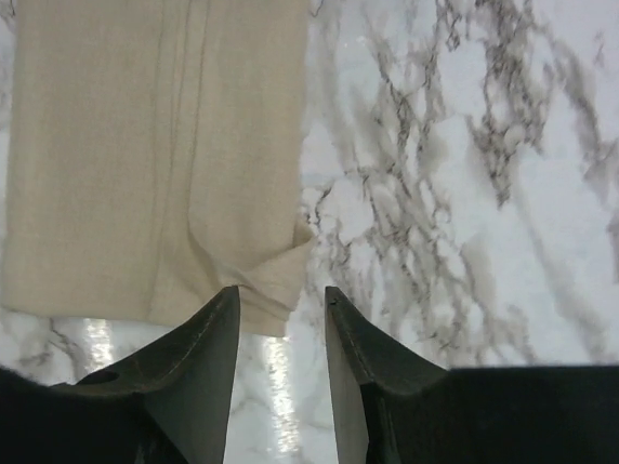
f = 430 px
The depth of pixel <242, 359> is 27 cm.
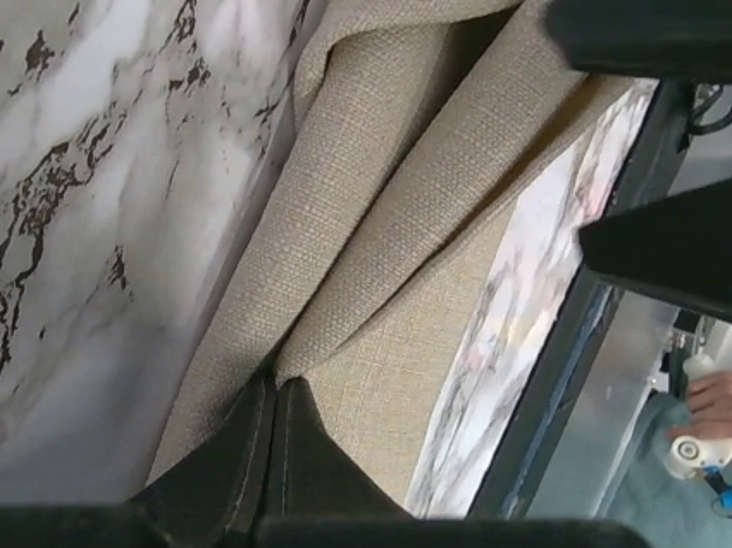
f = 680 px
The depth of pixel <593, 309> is 44 cm.
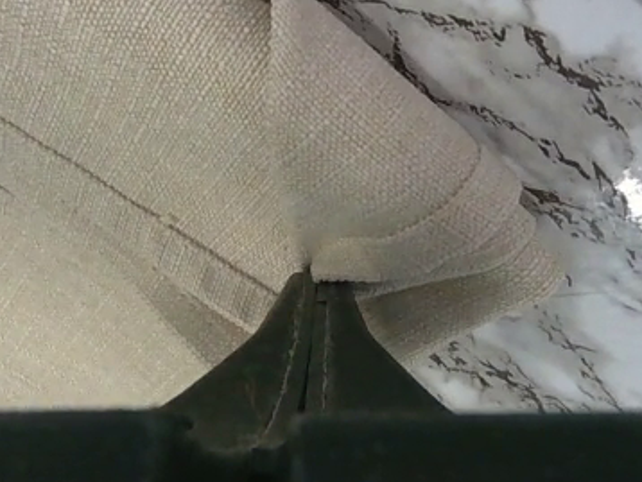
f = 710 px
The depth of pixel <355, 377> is 9 cm.
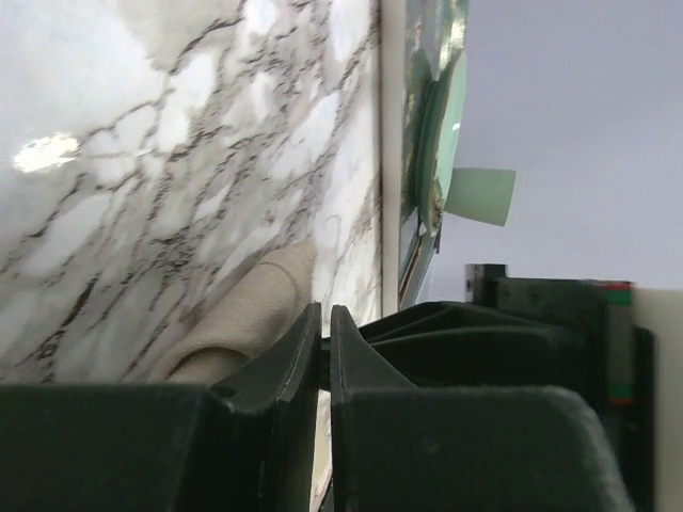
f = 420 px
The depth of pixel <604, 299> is 10 cm.
